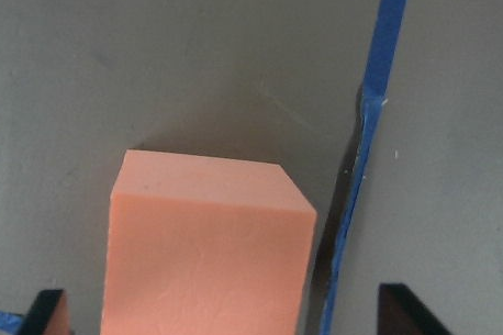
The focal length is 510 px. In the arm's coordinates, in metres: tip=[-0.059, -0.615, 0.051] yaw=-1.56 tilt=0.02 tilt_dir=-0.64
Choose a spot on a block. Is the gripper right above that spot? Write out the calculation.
Block: pixel (207, 279)
Going straight down, the gripper lands at: (219, 298)
Gap right in the image ≈ -0.004 m
Gap up in the image ≈ 0.011 m
Image right, in the arm's axes = (cos(yaw), sin(yaw)) = (cos(-1.56), sin(-1.56)) = (0.011, -1.000)
Image up, in the arm's axes = (-sin(yaw), cos(yaw)) = (1.000, 0.011)
Move = gap right × image right + gap up × image up = -0.004 × (0.011, -1.000) + 0.011 × (1.000, 0.011) = (0.011, 0.004) m
New position = tip + move = (-0.059, -0.615) + (0.011, 0.004) = (-0.048, -0.611) m
Distance to move = √(0.011² + 0.004²) = 0.012 m
Lined up (within 0.02 m)? 0.012 < 0.02, so yes
